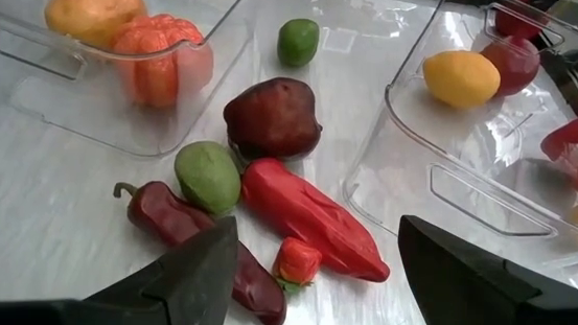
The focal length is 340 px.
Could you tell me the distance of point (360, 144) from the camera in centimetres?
32.9

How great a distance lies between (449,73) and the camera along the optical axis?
1.165ft

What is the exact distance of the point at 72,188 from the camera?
0.241 metres

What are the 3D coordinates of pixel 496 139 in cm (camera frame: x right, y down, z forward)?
(23.3, -2.6, 38.0)

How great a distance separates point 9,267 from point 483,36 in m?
0.617

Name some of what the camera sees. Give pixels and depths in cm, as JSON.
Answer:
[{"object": "maroon fruit", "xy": [274, 117], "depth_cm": 24.8}, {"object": "red pepper", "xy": [308, 219], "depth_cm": 23.8}, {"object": "dark maroon pepper", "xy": [166, 216], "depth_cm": 21.0}]

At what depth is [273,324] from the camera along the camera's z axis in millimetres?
209

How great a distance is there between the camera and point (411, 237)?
97 mm

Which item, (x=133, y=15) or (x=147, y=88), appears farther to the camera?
(x=133, y=15)

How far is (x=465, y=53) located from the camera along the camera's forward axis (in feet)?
1.176

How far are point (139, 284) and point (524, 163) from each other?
0.414 metres

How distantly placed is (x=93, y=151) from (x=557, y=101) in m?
0.552

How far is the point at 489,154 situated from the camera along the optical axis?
363mm

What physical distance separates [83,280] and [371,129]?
0.275 meters

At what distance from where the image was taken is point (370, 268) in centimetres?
22.9

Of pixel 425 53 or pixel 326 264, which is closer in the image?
pixel 326 264

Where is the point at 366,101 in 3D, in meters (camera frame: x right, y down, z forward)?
(0.083, -0.065, 0.367)

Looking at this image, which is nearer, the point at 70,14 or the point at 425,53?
the point at 70,14
